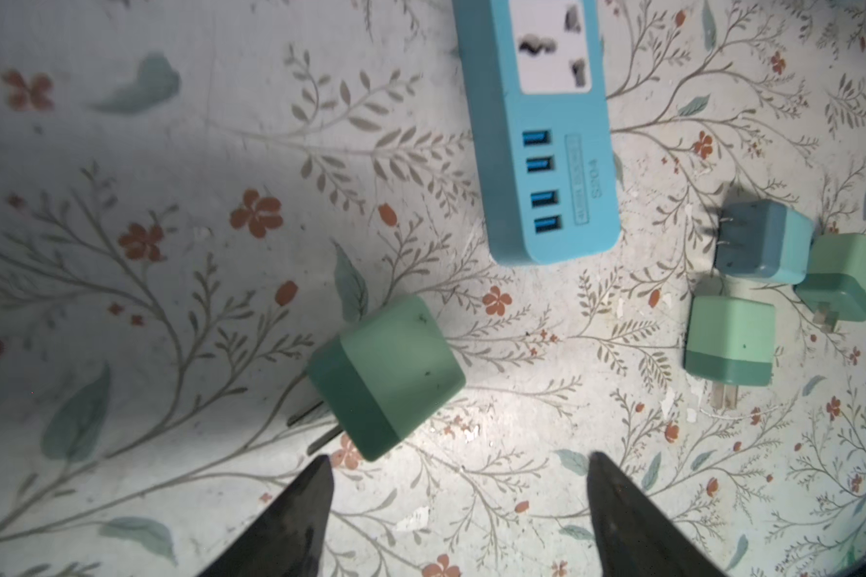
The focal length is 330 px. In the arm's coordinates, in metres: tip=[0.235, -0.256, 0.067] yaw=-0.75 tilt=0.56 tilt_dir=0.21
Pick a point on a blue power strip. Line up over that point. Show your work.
Blue power strip: pixel (543, 130)
Going straight down, the gripper lands at: (428, 429)
Offset right in the picture ≈ 0.044 m
Offset up in the picture ≈ 0.107 m
Picture right, in the arm's axes = (cos(yaw), sin(yaw)) = (cos(-0.75), sin(-0.75)) = (0.732, -0.682)
Picture up, in the arm's axes = (-sin(yaw), cos(yaw)) = (0.682, 0.732)
Move = offset right · picture right + offset up · picture up = 0.044 · (0.732, -0.682) + 0.107 · (0.682, 0.732) = (0.105, 0.048) m
New position = tip + move = (0.235, -0.256) + (0.105, 0.048) = (0.340, -0.208) m
Length of the move = √(0.105² + 0.048²) = 0.115 m
Lined up already (within 0.02 m)? 0.115 ≥ 0.02, so no
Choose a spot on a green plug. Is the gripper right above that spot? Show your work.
Green plug: pixel (385, 375)
Going straight down, the gripper lands at: (428, 429)
Offset right in the picture ≈ -0.016 m
Offset up in the picture ≈ 0.020 m
Picture right, in the arm's axes = (cos(yaw), sin(yaw)) = (cos(-0.75), sin(-0.75)) = (0.732, -0.682)
Picture up, in the arm's axes = (-sin(yaw), cos(yaw)) = (0.682, 0.732)
Move = offset right · picture right + offset up · picture up = -0.016 · (0.732, -0.682) + 0.020 · (0.682, 0.732) = (0.002, 0.026) m
New position = tip + move = (0.235, -0.256) + (0.002, 0.026) = (0.237, -0.230) m
Length of the move = √(0.002² + 0.026²) = 0.026 m
Lined up (within 0.02 m)? 0.026 ≥ 0.02, so no
